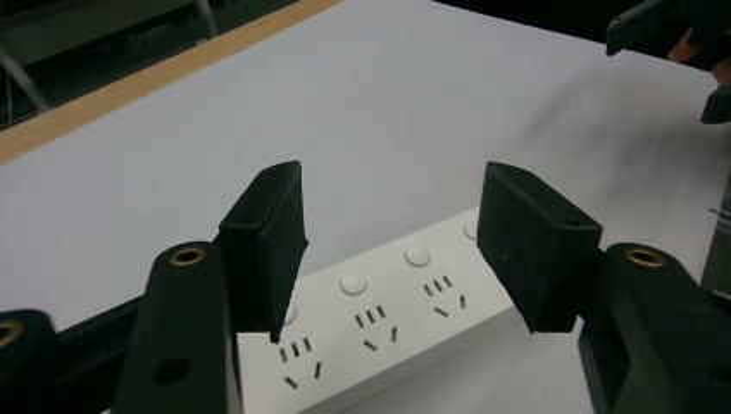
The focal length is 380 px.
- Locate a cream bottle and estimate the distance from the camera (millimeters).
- I can't see the cream bottle here.
- Can you see the strip? Yes or no?
- Yes
- Which is nearest the camera out of the spot at (147, 50) and the spot at (6, 185)? Reply in plain English.
- The spot at (6, 185) is in front.
